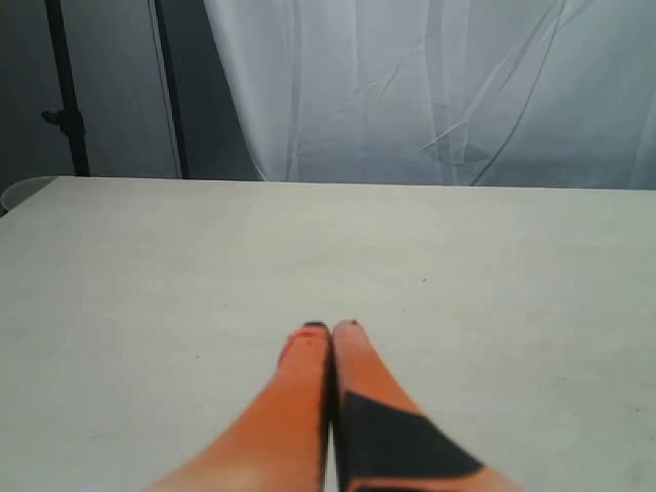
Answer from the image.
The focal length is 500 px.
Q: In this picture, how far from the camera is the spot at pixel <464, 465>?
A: Depth: 2.5 inches.
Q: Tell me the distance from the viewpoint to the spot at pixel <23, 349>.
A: It's 15.1 inches away.
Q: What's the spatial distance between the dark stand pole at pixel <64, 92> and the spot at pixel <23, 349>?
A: Straight line: 16.5 inches.
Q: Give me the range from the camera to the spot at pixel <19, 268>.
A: The spot at pixel <19, 268> sits about 19.0 inches away.
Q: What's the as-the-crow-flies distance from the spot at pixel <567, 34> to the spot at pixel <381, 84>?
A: Looks like 9.3 inches.
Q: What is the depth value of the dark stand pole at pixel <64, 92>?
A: I'd estimate 26.8 inches.
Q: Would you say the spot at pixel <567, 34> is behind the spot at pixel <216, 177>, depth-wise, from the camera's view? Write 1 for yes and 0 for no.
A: 0
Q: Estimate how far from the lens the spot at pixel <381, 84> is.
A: Its depth is about 27.1 inches.
